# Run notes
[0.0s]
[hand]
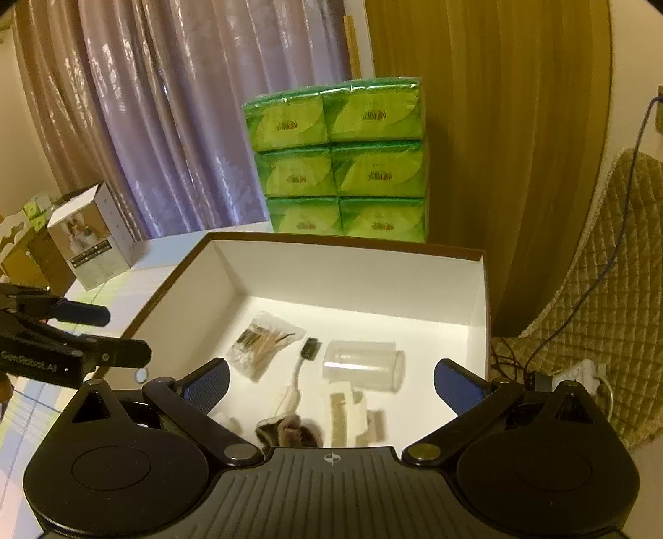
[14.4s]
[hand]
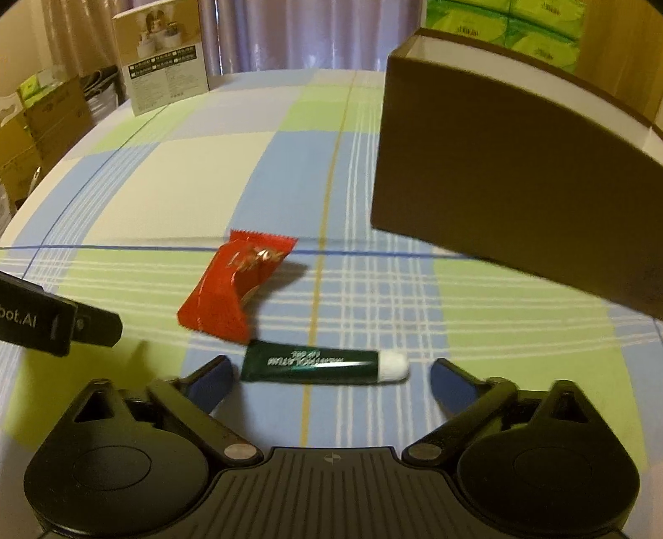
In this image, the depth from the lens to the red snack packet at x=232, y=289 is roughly 156 millimeters.
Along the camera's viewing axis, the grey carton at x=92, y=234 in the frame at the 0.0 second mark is 510 millimeters out.
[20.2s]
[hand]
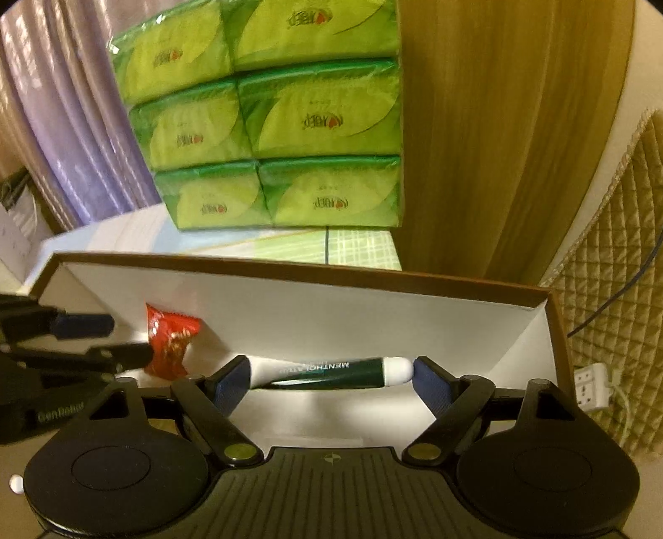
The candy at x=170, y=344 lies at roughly 202 millimeters from the camera.
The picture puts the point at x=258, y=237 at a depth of 333 millimeters.
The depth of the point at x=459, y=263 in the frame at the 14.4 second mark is 203 millimeters.
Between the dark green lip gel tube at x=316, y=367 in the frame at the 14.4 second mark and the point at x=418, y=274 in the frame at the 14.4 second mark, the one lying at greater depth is the point at x=418, y=274 in the frame at the 14.4 second mark.
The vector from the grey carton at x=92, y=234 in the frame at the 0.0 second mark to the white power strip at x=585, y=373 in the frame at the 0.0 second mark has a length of 1017 millimeters.
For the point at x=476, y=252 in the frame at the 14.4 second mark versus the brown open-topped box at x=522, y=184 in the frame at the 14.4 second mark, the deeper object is the point at x=476, y=252 in the frame at the 14.4 second mark.
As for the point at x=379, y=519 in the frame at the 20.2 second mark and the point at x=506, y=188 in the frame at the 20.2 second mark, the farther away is the point at x=506, y=188 in the frame at the 20.2 second mark.
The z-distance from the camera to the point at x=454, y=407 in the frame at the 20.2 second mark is 73 millimeters.
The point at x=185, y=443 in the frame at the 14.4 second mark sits 55 millimeters from the camera.
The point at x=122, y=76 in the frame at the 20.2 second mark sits 211 millimeters from the camera.
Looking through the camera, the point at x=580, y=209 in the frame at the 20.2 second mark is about 496 millimeters away.
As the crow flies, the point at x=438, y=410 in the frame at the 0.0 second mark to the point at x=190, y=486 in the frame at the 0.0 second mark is 300 millimeters.
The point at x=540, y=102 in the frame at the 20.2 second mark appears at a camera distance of 332 millimeters.
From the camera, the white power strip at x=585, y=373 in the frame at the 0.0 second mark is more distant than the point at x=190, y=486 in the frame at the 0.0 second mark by 384 millimeters.
